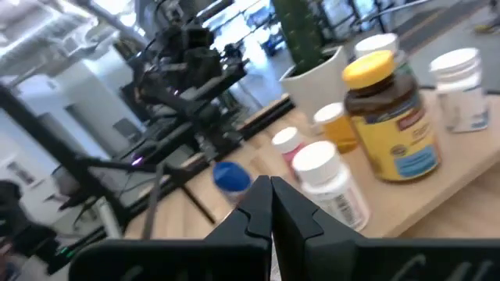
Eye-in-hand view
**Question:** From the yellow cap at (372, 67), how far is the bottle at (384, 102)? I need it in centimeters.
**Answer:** roughly 3.6 centimeters

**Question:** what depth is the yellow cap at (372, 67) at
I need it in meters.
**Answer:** About 0.239 meters.

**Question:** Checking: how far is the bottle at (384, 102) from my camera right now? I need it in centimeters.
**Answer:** Approximately 24.0 centimeters.

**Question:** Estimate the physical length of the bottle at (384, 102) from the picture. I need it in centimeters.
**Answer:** close to 14.1 centimeters

